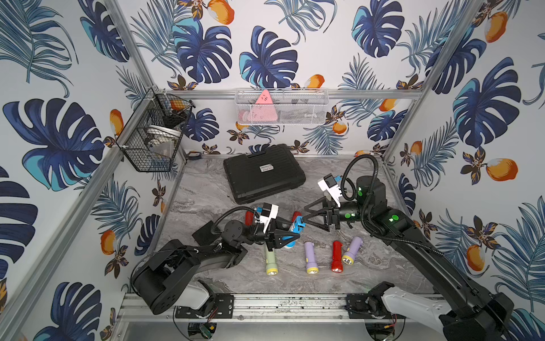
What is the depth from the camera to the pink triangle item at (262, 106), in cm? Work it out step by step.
Actual size ≈ 13.1 cm
Edge pixels: (262, 90), (262, 121)
Apparent size = 121 - 90 = 31 px
Focal length ≈ 210 px
Distance from the camera = focal length * actual size / apparent size = 210 * 13.1 / 31 = 88.7 cm
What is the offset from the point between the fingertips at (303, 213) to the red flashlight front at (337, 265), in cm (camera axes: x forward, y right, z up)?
17.7, 15.7, -23.1
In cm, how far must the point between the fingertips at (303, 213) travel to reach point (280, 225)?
9.2
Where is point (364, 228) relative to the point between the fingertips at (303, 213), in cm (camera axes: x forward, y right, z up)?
-9.4, 14.4, -2.4
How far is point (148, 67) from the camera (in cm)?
87.4
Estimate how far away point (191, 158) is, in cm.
123.6
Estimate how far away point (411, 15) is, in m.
0.745
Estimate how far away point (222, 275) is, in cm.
83.4
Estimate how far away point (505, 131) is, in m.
0.611
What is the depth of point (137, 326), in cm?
73.3
